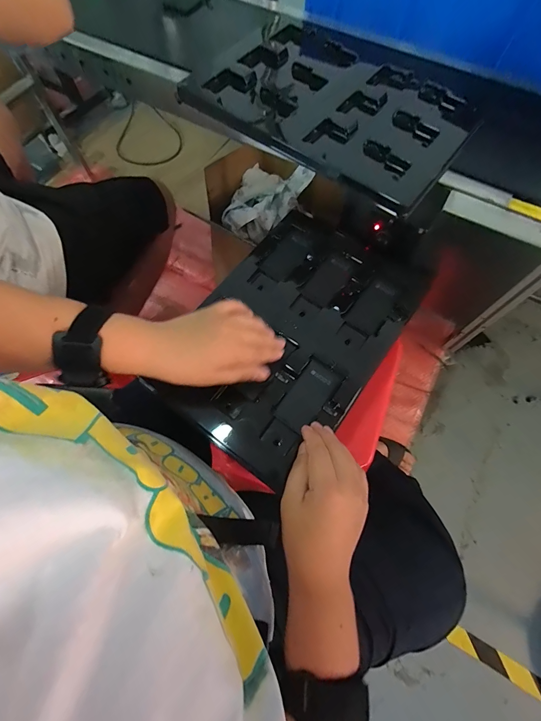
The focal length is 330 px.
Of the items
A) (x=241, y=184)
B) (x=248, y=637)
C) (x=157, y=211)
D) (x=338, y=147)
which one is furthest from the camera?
(x=241, y=184)

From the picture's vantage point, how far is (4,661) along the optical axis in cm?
12.3

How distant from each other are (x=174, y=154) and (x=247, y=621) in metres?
1.743

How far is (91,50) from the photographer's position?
1.509 ft

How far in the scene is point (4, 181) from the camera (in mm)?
565

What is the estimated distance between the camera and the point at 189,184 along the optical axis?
155.8 cm

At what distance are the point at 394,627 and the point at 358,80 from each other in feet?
2.184

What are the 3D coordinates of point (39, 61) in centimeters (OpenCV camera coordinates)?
(-96.3, -124.5, 135.8)

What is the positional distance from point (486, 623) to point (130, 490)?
1.109 m

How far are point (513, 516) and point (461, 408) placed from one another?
32.9cm

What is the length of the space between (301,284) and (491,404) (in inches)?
38.36

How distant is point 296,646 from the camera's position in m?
0.249

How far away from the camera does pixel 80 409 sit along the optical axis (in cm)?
21.9

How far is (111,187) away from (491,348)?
1.235 meters

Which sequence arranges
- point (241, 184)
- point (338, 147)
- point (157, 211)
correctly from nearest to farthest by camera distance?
point (338, 147)
point (157, 211)
point (241, 184)

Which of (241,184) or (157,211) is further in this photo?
(241,184)

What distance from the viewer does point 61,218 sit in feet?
2.052

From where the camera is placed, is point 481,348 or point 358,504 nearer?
point 358,504

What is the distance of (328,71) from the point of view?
447 mm

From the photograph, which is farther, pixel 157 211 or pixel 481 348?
pixel 481 348

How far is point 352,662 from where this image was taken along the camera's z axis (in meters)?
0.247

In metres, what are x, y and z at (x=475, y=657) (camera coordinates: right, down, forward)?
(0.505, 0.730, 0.802)

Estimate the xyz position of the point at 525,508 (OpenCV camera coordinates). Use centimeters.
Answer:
(72.0, 41.7, 91.9)
